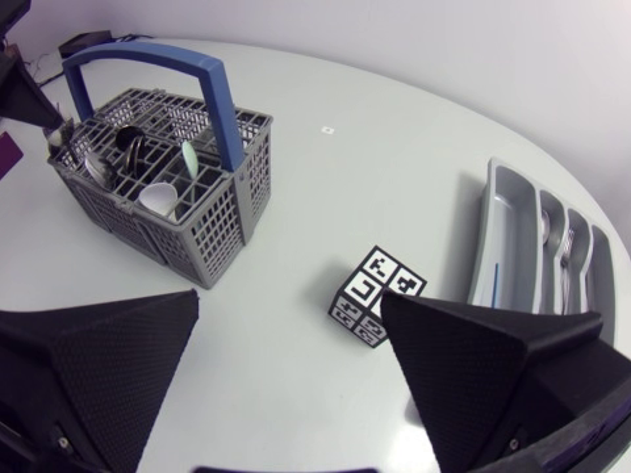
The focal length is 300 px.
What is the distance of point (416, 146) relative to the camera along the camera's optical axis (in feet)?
1.485

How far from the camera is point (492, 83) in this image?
19.71 inches

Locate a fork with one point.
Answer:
(568, 245)

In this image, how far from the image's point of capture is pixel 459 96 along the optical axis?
22.18 inches

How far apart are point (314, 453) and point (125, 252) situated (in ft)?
0.980

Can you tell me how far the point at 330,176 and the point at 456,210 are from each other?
18.4 centimetres

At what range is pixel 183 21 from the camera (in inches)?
24.80

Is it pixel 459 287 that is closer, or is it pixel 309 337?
pixel 309 337

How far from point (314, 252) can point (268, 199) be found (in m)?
0.089

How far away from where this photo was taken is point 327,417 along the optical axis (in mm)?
237

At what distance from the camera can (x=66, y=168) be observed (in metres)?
0.214

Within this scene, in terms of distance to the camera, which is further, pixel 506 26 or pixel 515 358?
pixel 506 26

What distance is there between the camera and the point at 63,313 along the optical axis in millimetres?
47

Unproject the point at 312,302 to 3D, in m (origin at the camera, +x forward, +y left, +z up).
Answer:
(0.298, 0.003, -0.067)

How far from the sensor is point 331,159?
0.414 metres

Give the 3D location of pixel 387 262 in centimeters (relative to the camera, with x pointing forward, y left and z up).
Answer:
(26.2, -6.4, -2.3)

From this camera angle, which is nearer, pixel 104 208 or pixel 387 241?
pixel 104 208

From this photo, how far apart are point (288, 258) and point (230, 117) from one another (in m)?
0.177

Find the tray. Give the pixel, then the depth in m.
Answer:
(492, 216), 0.312 m
